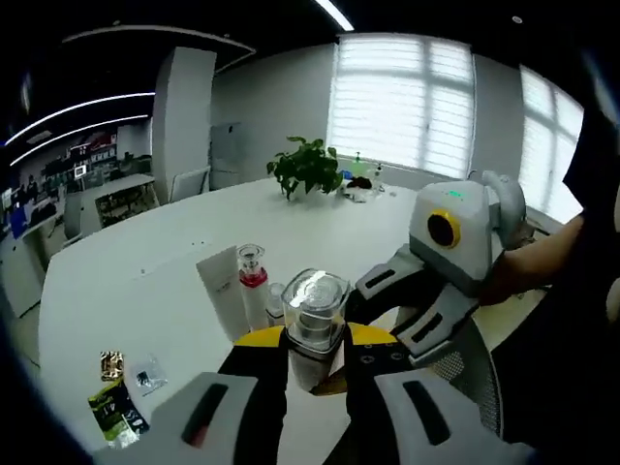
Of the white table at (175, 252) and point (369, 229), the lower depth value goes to the white table at (175, 252).
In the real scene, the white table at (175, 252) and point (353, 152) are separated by two hundred thirty-one centimetres, point to point.
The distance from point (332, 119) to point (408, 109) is ninety-six centimetres.
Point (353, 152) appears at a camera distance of two hundred thirty-eight centimetres.
